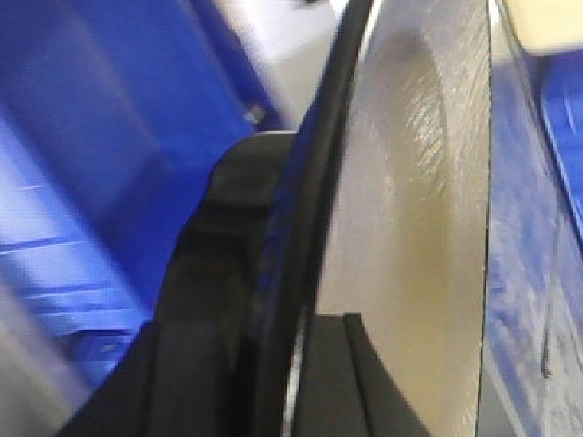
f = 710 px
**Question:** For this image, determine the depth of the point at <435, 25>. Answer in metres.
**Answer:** Maybe 0.180 m.

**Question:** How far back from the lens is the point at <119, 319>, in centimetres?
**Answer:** 75.6 cm, roughly.

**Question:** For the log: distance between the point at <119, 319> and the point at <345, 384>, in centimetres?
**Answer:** My estimate is 69.8 cm.

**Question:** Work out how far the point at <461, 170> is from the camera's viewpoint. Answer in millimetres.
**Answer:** Estimated at 227 mm.

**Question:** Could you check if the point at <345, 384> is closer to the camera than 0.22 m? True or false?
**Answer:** True

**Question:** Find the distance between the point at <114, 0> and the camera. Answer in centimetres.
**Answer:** That's 81.6 cm.

